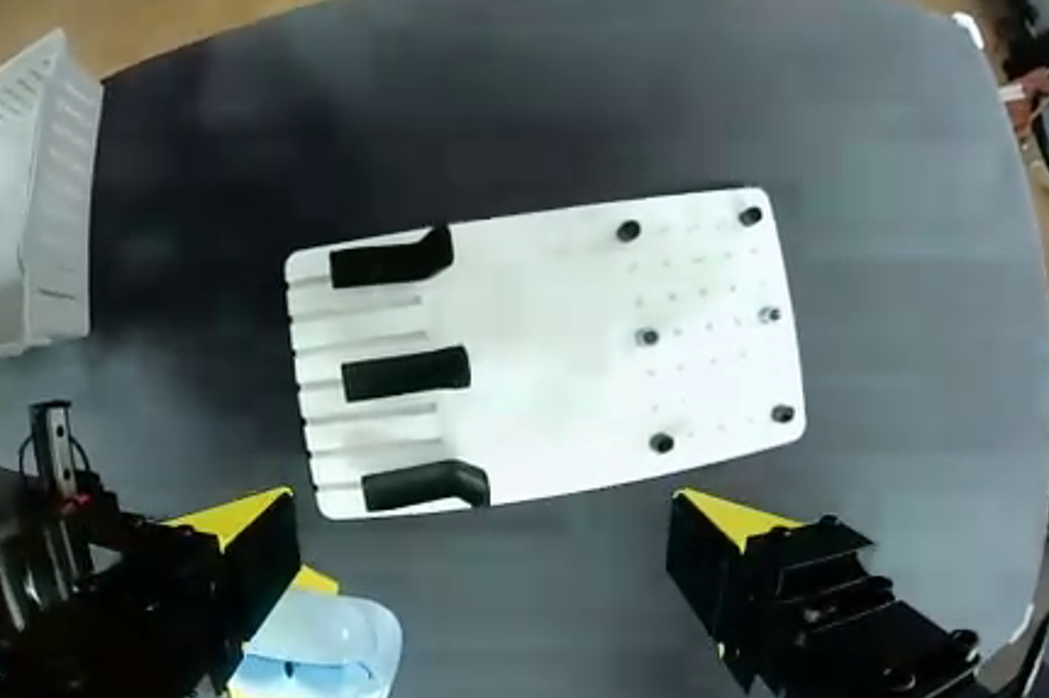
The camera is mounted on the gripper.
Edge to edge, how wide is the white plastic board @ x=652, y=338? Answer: 15.8 cm
